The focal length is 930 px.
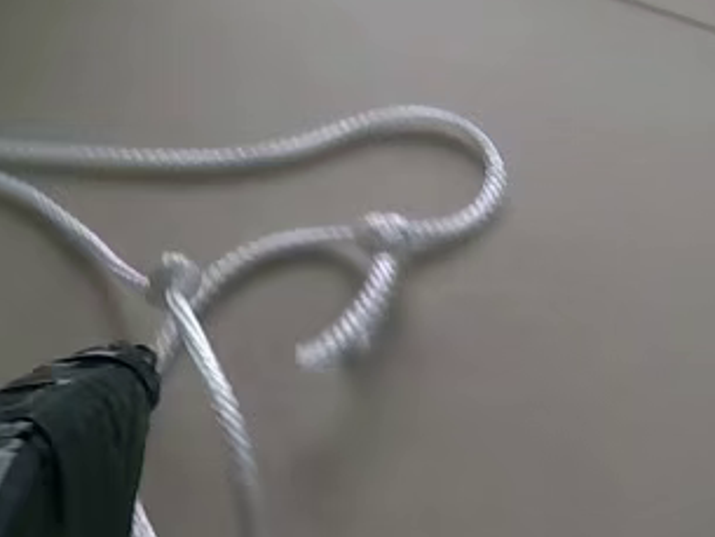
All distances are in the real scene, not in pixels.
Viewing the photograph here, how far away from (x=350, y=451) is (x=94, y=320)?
5.9 centimetres

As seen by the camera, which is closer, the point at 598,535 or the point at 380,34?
the point at 598,535

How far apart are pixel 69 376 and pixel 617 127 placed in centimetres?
20.0

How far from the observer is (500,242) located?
0.717 ft

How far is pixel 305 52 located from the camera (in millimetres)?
255

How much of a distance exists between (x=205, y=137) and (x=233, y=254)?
39 millimetres

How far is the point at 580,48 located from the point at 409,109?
0.068 m

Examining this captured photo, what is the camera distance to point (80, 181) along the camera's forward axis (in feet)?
0.701

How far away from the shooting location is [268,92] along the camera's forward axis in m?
0.242

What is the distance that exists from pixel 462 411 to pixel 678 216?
0.289ft

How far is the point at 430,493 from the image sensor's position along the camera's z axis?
0.173 meters

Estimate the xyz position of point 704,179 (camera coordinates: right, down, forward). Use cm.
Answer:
(9.3, -2.4, 24.6)

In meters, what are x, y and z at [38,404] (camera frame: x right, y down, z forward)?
(-0.027, 0.011, 0.077)

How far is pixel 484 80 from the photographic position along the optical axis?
10.14 inches

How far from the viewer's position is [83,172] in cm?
21.5

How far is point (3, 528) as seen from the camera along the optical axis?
0.064m

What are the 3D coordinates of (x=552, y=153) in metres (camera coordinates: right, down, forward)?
(0.051, -0.030, 0.243)

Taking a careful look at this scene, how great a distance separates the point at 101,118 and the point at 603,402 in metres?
0.136

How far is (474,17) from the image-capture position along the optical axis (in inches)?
10.91
